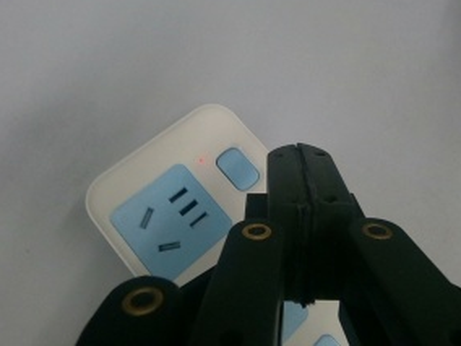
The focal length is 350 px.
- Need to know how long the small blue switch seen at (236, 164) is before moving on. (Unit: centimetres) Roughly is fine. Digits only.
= 2
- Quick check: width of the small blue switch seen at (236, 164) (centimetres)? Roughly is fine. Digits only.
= 1
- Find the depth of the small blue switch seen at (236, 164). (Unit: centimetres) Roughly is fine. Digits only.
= 15
